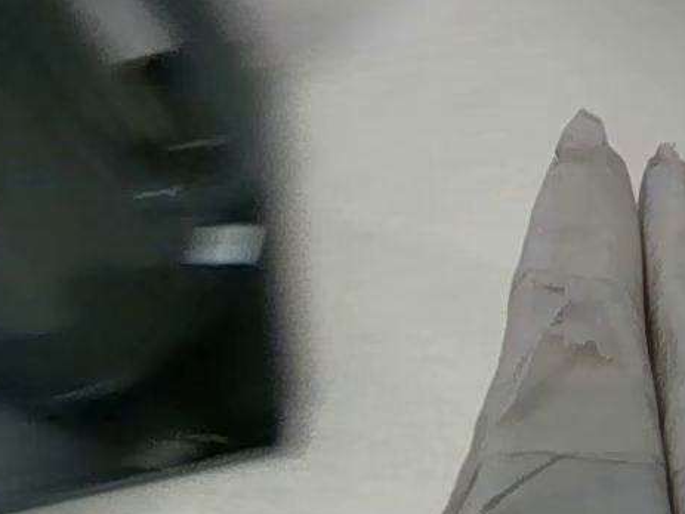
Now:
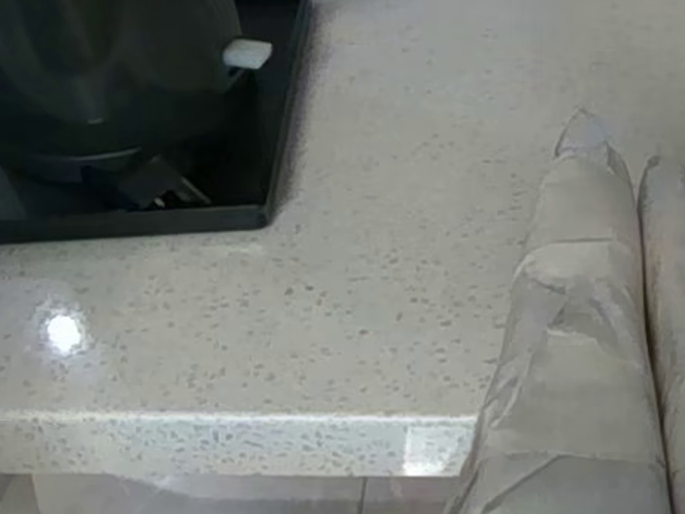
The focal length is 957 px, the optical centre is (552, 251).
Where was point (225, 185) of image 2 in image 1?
[233, 391]
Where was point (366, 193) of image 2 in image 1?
[390, 380]
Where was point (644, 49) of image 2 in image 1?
[657, 108]
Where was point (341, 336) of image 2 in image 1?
out of view
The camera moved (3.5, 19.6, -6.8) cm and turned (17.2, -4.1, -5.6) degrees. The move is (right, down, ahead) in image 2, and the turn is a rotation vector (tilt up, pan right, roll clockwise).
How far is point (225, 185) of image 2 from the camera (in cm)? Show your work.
Match in image 1: (233, 391)
Lens distortion: small
Without the rotation = (233, 391) rotated by (-17.2, 4.1, 5.6) degrees = (256, 668)
Disparity in y = 668 − 185 = 483 px
Pixels from centre = 668 − 251 = 417 px
Depth = (focal length × move down − pixels from centre × move ahead) / disparity = (957 × 19.6 − 417 × (-6.8)) / 483 = (18757.2 − (-2835.6)) / 483 = 21592.8 / 483 = 44.7 cm
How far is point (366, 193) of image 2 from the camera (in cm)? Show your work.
Match in image 1: (390, 380)
Lens distortion: small
Without the rotation = (390, 380) rotated by (-17.2, 4.1, 5.6) degrees = (421, 676)
Disparity in y = 676 − 193 = 483 px
Pixels from centre = 676 − 251 = 425 px
Depth = (focal length × move down − pixels from centre × move ahead) / disparity = (957 × 19.6 − 425 × (-6.8)) / 483 = (18757.2 − (-2890)) / 483 = 21647.2 / 483 = 44.8 cm
